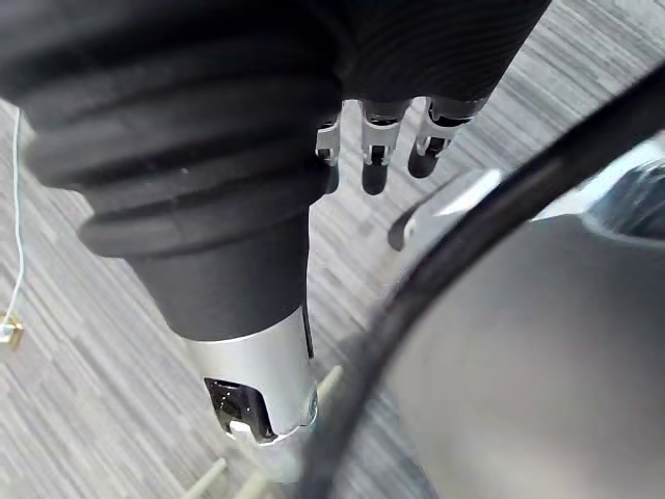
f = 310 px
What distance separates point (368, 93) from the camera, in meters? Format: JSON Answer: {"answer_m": 0.080}
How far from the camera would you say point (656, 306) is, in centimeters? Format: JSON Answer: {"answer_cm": 10.6}
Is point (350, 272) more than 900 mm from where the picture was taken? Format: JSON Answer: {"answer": false}
